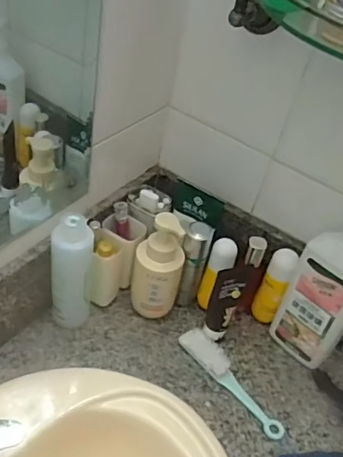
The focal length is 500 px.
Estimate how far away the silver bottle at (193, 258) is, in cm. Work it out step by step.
Edge pixels: (201, 221), (181, 306)
Physical size parallel to the image plane ≈ 14.3 cm
Apparent size = sqrt((201 - 181)^2 + (306 - 221)^2) = 87 px
Distance from the camera = focal length * physical size / apparent size = 500 * 14.3 / 87 = 82.2 cm
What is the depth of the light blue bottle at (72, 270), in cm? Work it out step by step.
Edge pixels: (72, 213), (72, 328)
Physical size parallel to the image plane ≈ 17.5 cm
Apparent size = 328 - 213 = 115 px
Distance from the camera = focal length * physical size / apparent size = 500 * 17.5 / 115 = 76.1 cm
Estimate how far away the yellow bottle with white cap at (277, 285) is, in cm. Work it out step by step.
Edge pixels: (290, 248), (259, 322)
Physical size parallel to the image plane ≈ 12.9 cm
Apparent size = sqrt((290 - 259)^2 + (322 - 248)^2) = 80 px
Distance from the camera = focal length * physical size / apparent size = 500 * 12.9 / 80 = 80.6 cm
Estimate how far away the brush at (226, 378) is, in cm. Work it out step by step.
Edge pixels: (186, 331), (284, 435)
Physical size parallel to the image plane ≈ 22.0 cm
Apparent size = sqrt((284 - 186)^2 + (435 - 331)^2) = 143 px
Distance from the camera = focal length * physical size / apparent size = 500 * 22.0 / 143 = 76.9 cm
